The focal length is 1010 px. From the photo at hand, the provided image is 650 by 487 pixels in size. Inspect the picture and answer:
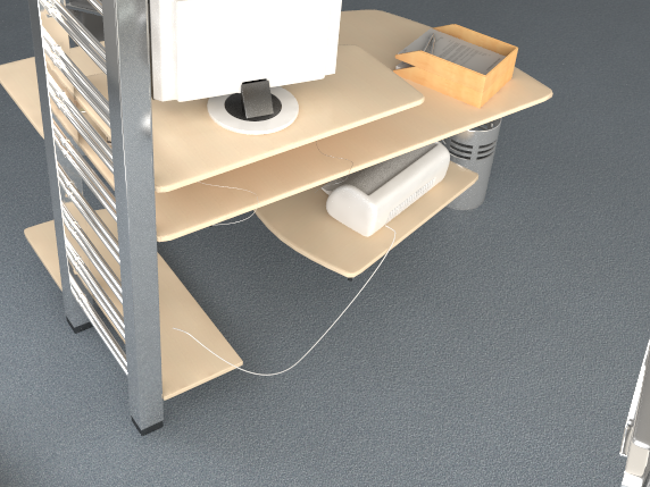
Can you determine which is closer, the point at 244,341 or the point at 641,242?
the point at 244,341

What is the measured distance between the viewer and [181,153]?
2513mm

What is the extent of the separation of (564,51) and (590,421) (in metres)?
2.26

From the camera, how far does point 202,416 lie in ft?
9.93

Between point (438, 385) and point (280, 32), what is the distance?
1.25m

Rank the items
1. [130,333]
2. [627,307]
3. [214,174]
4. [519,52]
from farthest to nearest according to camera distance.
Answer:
1. [519,52]
2. [627,307]
3. [130,333]
4. [214,174]

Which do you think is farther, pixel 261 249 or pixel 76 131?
pixel 261 249

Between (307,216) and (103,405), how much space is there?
2.88 ft

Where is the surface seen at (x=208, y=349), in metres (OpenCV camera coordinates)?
(-0.33, 0.30, 2.88)

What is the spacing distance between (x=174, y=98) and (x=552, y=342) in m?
1.55

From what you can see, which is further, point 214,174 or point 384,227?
point 384,227

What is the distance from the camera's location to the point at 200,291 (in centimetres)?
342

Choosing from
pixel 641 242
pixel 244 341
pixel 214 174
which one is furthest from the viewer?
pixel 641 242

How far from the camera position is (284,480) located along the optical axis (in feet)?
9.45

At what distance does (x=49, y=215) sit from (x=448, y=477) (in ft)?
5.62

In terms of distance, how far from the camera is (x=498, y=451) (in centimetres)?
302

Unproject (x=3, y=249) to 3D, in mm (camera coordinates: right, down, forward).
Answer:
(-1119, 19, 3499)

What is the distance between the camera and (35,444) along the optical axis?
291cm

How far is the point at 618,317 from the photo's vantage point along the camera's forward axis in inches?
137

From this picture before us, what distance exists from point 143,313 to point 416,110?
3.35 feet

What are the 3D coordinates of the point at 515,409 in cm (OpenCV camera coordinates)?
(58, 50, 314)

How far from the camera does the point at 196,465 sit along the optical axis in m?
2.89

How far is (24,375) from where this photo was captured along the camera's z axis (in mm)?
3090
